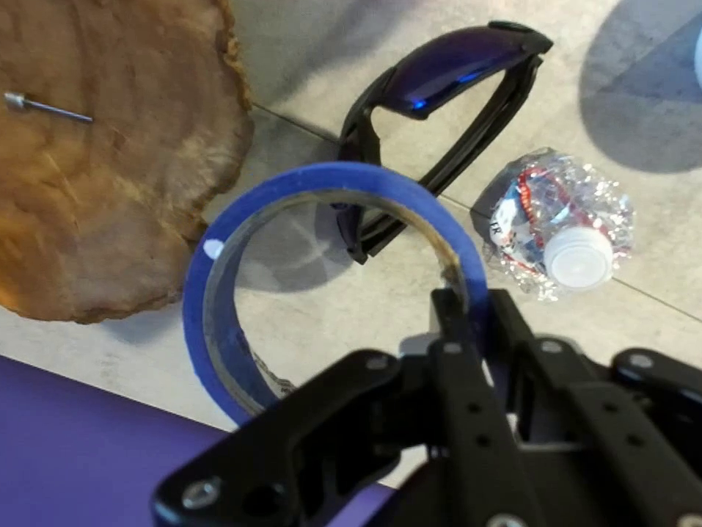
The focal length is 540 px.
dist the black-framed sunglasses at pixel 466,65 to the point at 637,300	0.18 meters
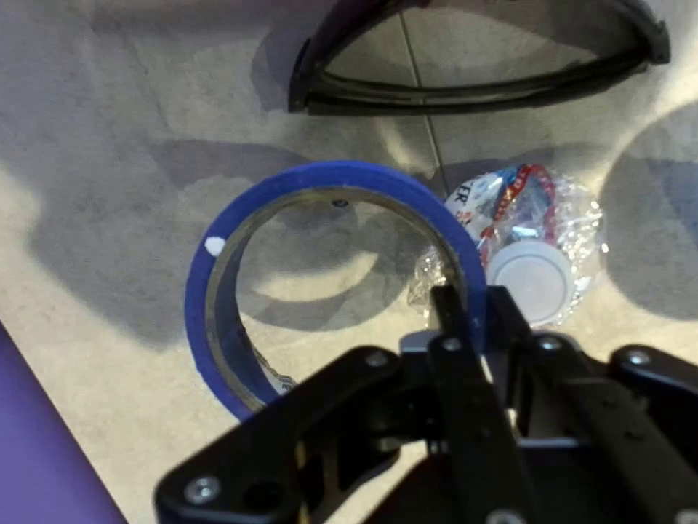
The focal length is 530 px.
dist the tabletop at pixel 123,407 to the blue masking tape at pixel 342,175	0.19 meters
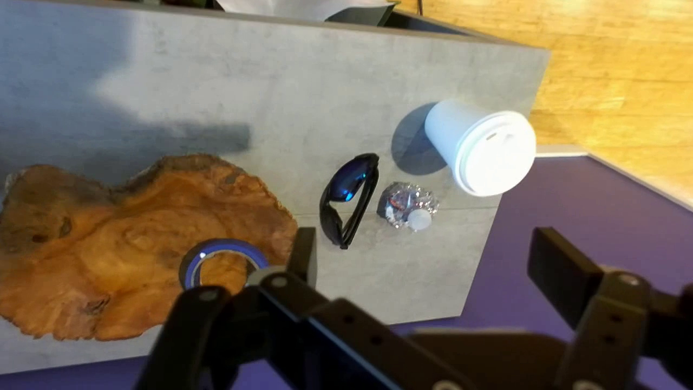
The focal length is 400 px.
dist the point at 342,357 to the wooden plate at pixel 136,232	0.43 meters
